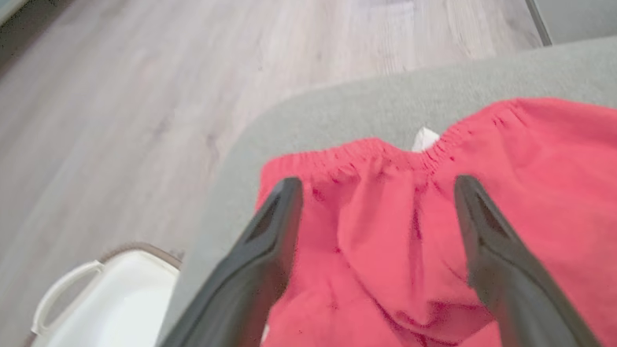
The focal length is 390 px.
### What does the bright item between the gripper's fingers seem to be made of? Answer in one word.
Fabric

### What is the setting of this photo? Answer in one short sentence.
It is an indoor space with a light, wood-look floor and a grey padded-looking surface.

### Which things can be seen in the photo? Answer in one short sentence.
There is a red piece of clothing or cloth, a grey surface, part of a white container with a handle, and two dark gripper fingers.

### Estimate how far from the lens the point at column 364, row 31 is. Tell me briefly.
Its depth is about 40.2 in.

### How much distance separates the camera from the point at column 404, row 25? Tell me briefly.
It's about 38.5 in away.

### i need the depth for the single white basket located at column 100, row 329
Tell me briefly.
Somewhere near 26.0 in.

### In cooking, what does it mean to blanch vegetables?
Boil them briefly, then cool them quickly

